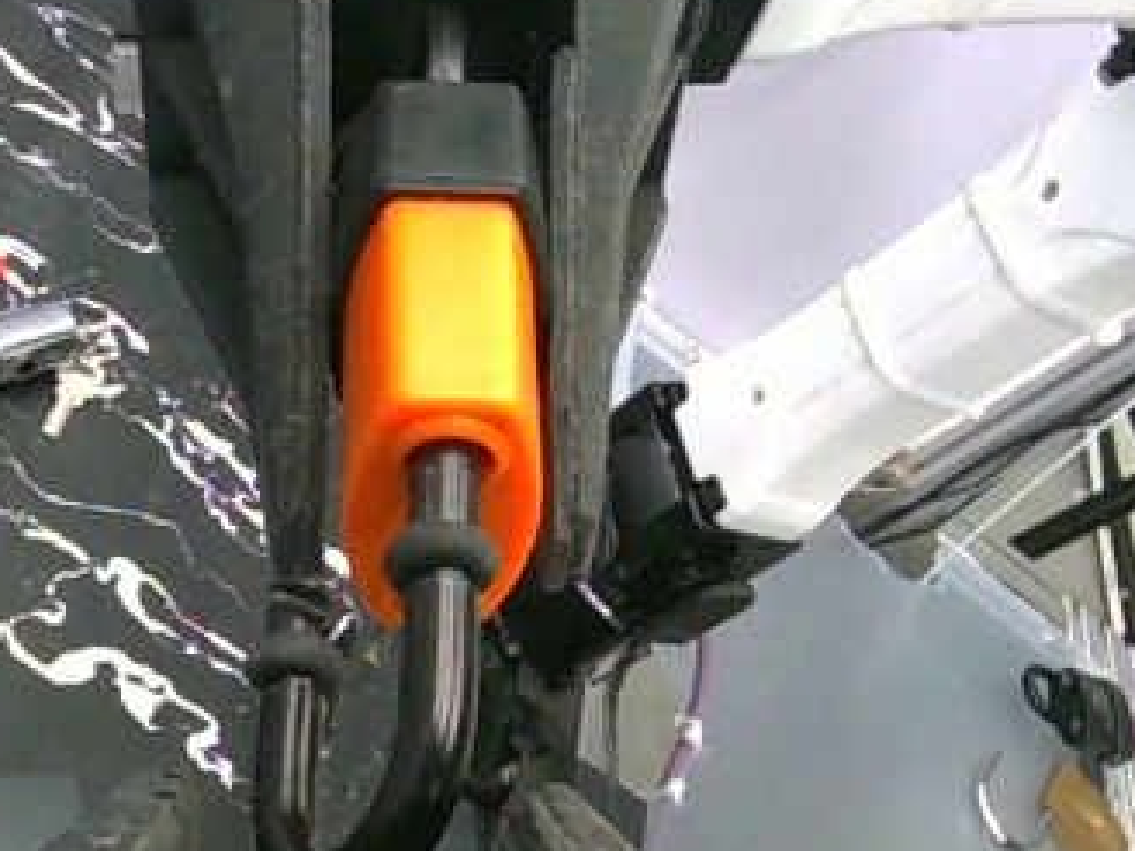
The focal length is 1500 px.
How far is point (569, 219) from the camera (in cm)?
16.3
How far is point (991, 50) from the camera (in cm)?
74.6
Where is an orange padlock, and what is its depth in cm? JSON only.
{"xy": [444, 302], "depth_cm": 14.5}
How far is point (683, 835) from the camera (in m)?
0.693
